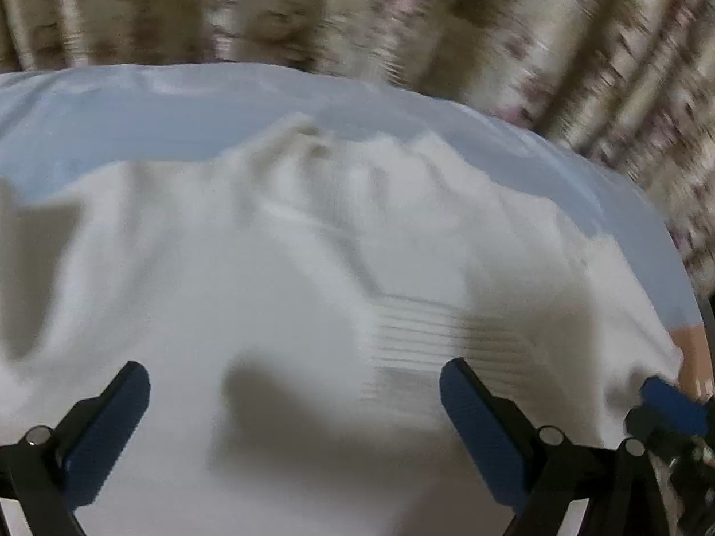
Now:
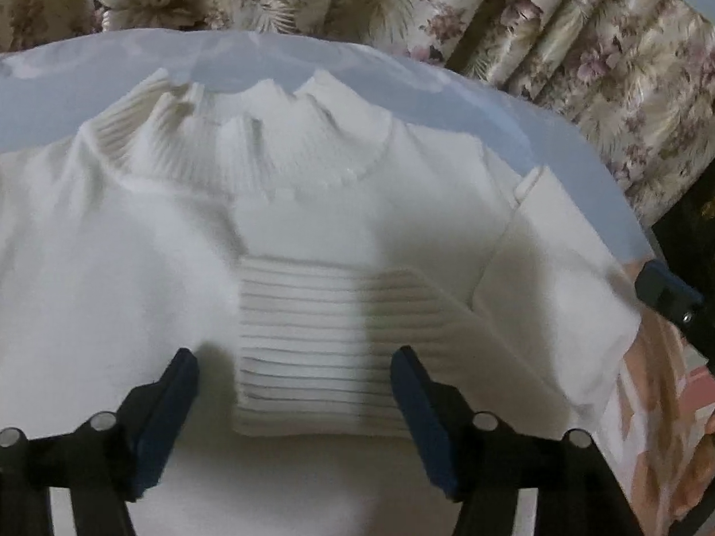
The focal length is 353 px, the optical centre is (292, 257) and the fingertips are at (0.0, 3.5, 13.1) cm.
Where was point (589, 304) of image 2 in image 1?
[633, 361]
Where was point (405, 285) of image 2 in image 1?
[487, 328]
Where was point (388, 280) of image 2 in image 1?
[474, 322]
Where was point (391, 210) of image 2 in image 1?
[480, 259]
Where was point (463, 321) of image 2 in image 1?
[529, 362]
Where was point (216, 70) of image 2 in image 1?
[339, 116]
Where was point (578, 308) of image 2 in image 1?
[623, 363]
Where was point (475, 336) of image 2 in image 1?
[536, 375]
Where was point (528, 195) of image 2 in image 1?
[592, 257]
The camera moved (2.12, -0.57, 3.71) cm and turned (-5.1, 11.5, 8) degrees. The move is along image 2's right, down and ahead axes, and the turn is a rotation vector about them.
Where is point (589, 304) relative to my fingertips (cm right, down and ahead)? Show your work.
Same point in image 1: (633, 361)
Lens distortion: too large to triangulate
Depth by eye ≈ 16.3 cm
Right of the camera ≈ 18.7 cm
Down from the camera ≈ 3.0 cm
Offset = (right, down, depth) - fingertips = (18.7, 3.0, 16.3) - (0.0, 3.5, 13.1) = (18.7, -0.5, 3.2) cm
Between the fingers? no
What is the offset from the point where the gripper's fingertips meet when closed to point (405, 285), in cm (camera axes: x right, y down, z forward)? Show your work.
Same point in image 1: (487, 328)
Lens distortion: too large to triangulate
Depth by eye ≈ 14.4 cm
Right of the camera ≈ 4.8 cm
Down from the camera ≈ 1.2 cm
Offset = (right, down, depth) - fingertips = (4.8, 1.2, 14.4) - (0.0, 3.5, 13.1) = (4.8, -2.3, 1.3) cm
Between the fingers? no
